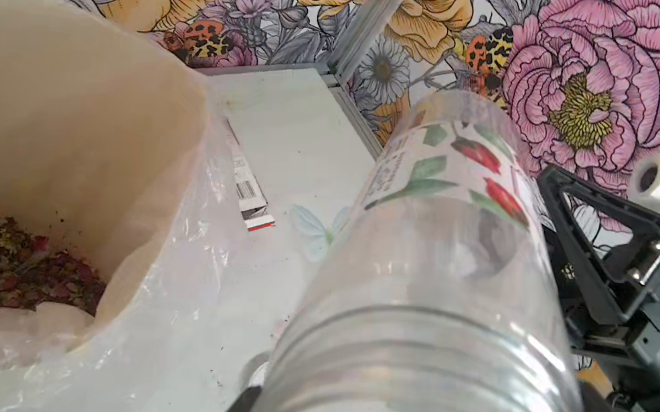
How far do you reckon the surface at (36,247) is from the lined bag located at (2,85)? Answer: Somewhere around 15.9 cm.
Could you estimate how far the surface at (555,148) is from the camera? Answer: It's 62.7 cm away.
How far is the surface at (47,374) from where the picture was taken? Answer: 21.1 cm from the camera.
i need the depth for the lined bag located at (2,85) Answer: Close to 34.6 cm.
